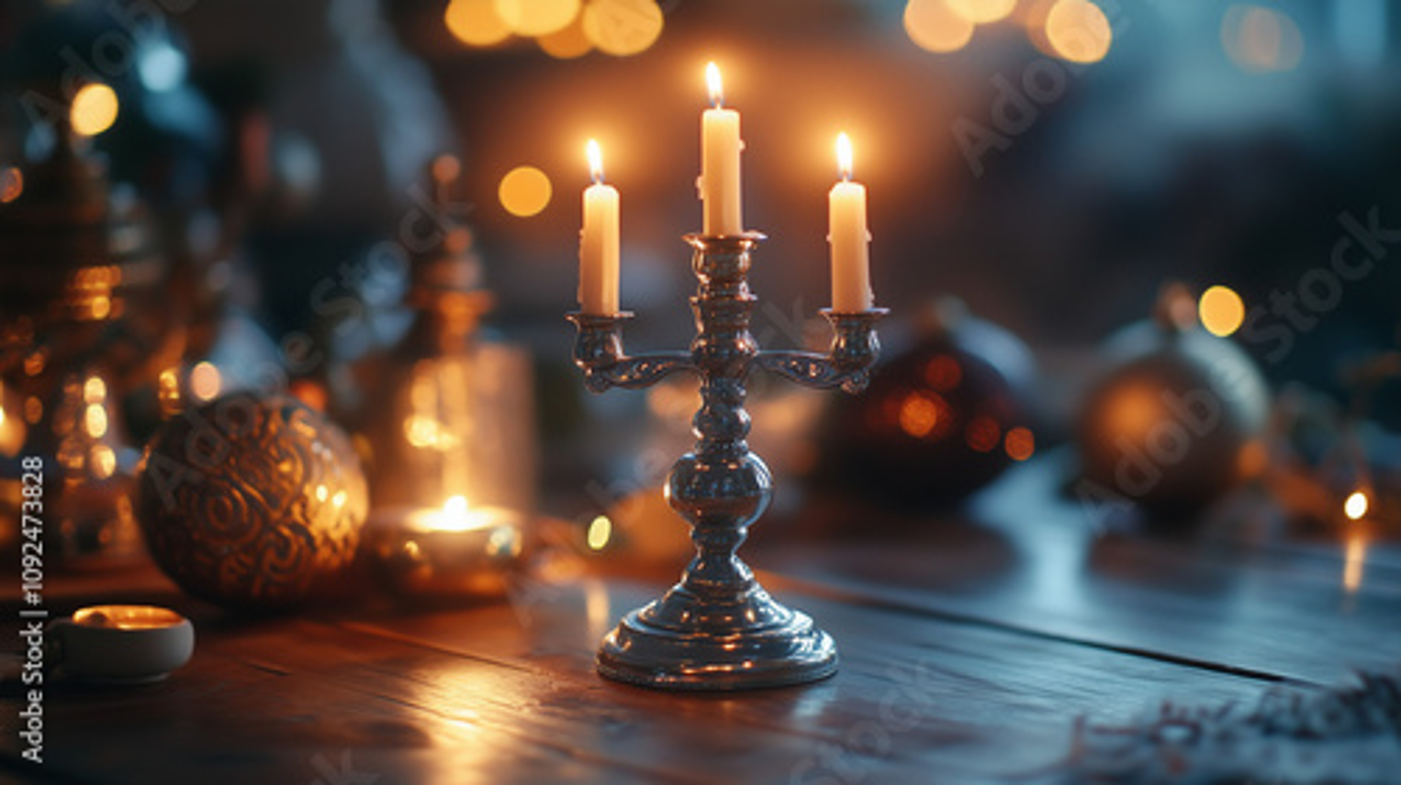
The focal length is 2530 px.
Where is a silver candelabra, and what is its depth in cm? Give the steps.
Location: (721, 486)
Edges: (715, 688), (732, 239)
Span in the image = sqrt((732 - 715)^2 + (688 - 239)^2) = 449 px
Physical span: about 19.7 cm
Depth = focal length * physical span / span in the image = 2530 * 19.7 / 449 = 111.0 cm
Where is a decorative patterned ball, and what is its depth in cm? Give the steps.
Location: (250, 500)
Edges: (138, 494), (368, 506)
Span in the image = sqrt((368 - 138)^2 + (506 - 494)^2) = 230 px
Physical span: about 10.9 cm
Depth = focal length * physical span / span in the image = 2530 * 10.9 / 230 = 119.9 cm
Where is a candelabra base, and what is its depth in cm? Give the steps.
Location: (715, 643)
Edges: (601, 649), (836, 646)
Span in the image = sqrt((836 - 601)^2 + (649 - 646)^2) = 235 px
Physical span: about 10.3 cm
Depth = focal length * physical span / span in the image = 2530 * 10.3 / 235 = 110.9 cm
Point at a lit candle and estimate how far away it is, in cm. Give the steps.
Location: (847, 239)
Edges: (844, 135), (853, 312)
Span in the image = sqrt((853 - 844)^2 + (312 - 135)^2) = 177 px
Physical span: about 7.6 cm
Depth = focal length * physical span / span in the image = 2530 * 7.6 / 177 = 108.6 cm
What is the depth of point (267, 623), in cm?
122.9
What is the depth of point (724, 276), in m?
1.097
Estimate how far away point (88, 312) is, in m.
1.376
